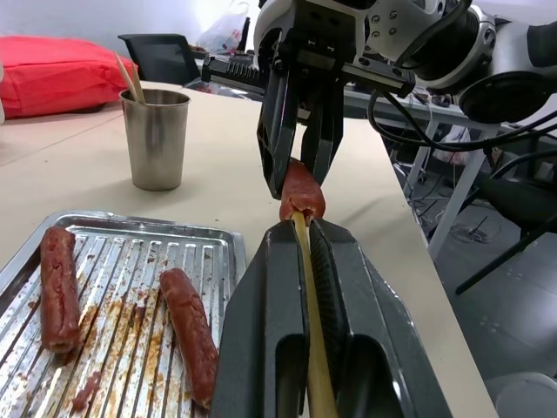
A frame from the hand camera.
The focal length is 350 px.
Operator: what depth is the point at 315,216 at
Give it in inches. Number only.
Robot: 4.6
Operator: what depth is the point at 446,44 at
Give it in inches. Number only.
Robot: 10.1
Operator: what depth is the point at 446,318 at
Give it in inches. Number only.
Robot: 9.7
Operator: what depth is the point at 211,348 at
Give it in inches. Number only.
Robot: 6.9
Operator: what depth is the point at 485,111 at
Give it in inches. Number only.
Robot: 11.6
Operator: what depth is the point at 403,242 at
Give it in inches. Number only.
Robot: 12.8
